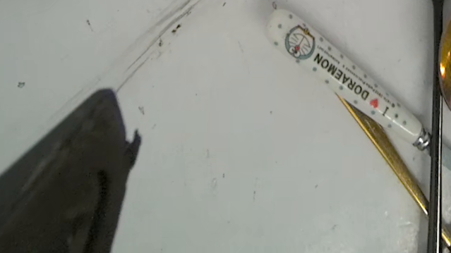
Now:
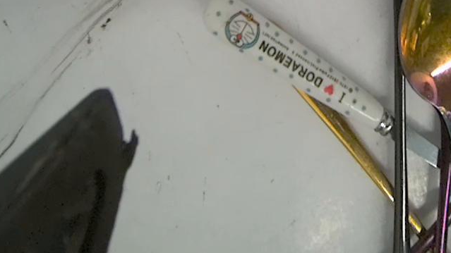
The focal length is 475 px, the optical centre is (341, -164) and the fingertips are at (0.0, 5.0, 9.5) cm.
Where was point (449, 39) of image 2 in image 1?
out of view
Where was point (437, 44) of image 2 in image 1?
out of view
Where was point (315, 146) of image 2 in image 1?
[356, 156]
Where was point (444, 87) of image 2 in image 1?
out of view
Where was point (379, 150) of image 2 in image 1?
[415, 164]
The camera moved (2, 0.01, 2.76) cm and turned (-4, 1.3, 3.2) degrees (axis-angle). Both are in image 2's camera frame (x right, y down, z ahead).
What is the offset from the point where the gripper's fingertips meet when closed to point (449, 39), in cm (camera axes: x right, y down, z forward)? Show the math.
Match in image 1: out of view, so can't triangulate
Estimated depth ≈ 17.5 cm
Right of the camera ≈ 4.0 cm
Down from the camera ≈ 7.0 cm
Offset = (right, down, depth) − fingertips = (4.0, 7.0, 17.5) − (0.0, 5.0, 9.5) = (4.0, 2.0, 8.0) cm
If I closed now, would that point be between the fingertips? no
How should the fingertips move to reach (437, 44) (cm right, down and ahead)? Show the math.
Match in image 1: out of view, so can't triangulate
Estimated depth ≈ 17.6 cm
Right of the camera ≈ 3.5 cm
Down from the camera ≈ 7.2 cm
Offset = (right, down, depth) − fingertips = (3.5, 7.2, 17.6) − (0.0, 5.0, 9.5) = (3.5, 2.2, 8.1) cm
If I closed now, would that point be between the fingertips? no
